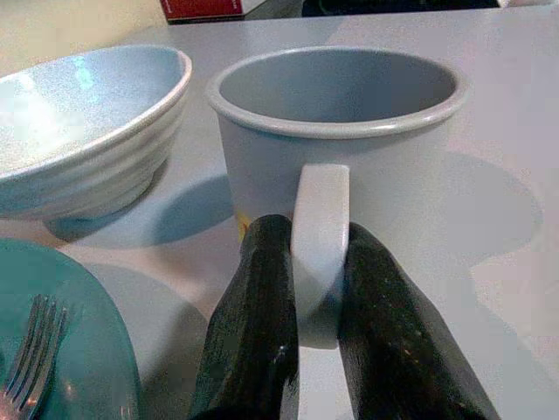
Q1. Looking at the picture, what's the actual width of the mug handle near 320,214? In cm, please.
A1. 1.1 centimeters

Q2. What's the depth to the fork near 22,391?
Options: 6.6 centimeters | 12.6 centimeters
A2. 12.6 centimeters

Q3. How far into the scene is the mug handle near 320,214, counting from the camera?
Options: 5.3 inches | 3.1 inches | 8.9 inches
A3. 3.1 inches

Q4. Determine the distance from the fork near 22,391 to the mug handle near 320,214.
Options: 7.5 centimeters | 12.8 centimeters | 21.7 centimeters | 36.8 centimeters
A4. 12.8 centimeters

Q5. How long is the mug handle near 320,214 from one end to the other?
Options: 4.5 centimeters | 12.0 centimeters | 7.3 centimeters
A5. 4.5 centimeters

